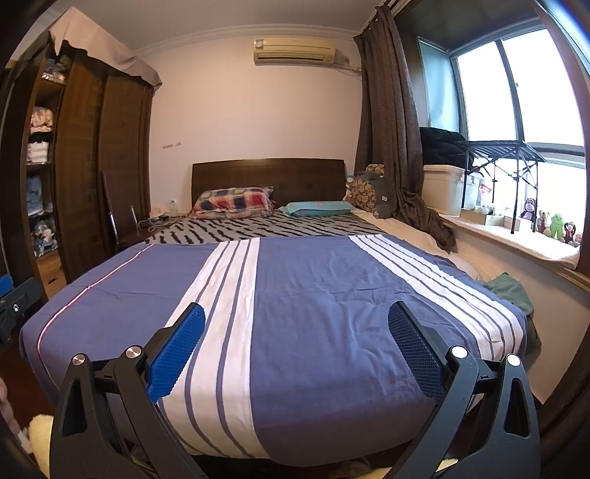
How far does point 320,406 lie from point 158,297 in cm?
49.8

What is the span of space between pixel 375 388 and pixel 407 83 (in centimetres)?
176.6

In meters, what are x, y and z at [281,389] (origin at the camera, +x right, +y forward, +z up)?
(-0.019, 0.288, -0.219)

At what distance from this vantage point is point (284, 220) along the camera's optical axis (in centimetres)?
158.3

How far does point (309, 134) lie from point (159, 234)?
1.619 metres

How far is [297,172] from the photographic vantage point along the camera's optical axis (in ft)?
6.792

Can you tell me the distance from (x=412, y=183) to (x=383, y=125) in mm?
530

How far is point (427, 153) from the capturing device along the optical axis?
128.2 centimetres

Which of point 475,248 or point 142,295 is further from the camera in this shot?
point 475,248

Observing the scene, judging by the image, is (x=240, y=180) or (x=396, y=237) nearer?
(x=396, y=237)

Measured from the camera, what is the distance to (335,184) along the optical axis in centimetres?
211.8

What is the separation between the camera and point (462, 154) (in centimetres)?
115.1

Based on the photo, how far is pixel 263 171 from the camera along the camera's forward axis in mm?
2042

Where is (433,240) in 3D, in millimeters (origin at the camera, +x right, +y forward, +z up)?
(797, 1128, 11)

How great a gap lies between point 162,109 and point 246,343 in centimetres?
251.7

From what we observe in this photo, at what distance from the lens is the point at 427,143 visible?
4.173 ft

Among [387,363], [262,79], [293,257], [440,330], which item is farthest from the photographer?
[262,79]

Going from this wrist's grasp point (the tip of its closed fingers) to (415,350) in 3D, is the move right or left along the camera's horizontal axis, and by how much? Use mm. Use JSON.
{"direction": "right", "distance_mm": 49}

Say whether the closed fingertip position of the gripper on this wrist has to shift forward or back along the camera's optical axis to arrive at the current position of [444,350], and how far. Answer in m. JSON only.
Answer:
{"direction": "back", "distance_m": 0.064}

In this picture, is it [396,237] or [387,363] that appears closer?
[387,363]

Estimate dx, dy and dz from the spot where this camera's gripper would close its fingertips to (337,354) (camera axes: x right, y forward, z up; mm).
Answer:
(73, 221, -154)

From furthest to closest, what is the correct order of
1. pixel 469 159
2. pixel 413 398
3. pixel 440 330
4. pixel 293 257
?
pixel 469 159 → pixel 293 257 → pixel 440 330 → pixel 413 398

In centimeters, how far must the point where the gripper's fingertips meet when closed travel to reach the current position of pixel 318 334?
31.1

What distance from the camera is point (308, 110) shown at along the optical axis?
1969 millimetres

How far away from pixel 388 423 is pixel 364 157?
2.196 m

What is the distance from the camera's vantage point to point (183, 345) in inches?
3.32

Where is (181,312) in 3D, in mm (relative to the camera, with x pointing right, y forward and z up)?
(-272, 482, -168)
